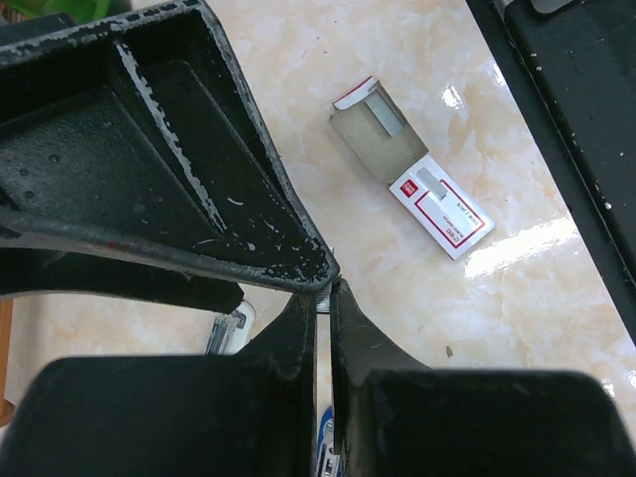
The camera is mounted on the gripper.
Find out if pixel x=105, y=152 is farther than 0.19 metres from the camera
nope

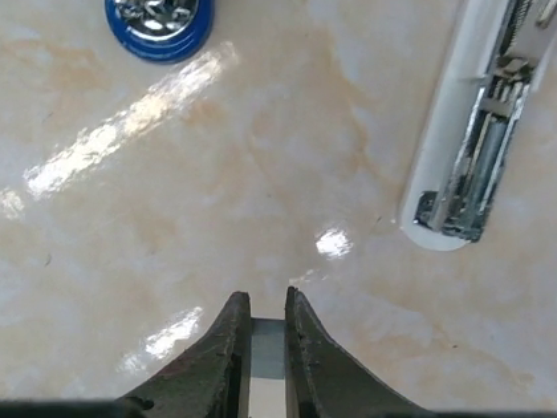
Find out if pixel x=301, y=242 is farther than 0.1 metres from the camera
yep

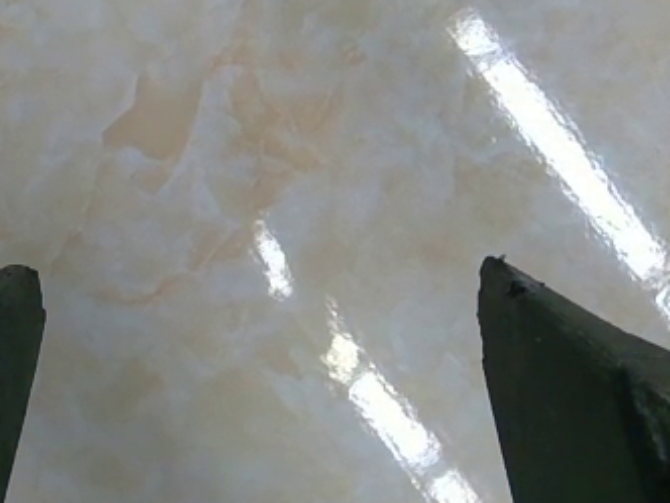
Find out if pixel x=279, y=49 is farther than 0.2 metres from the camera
yep

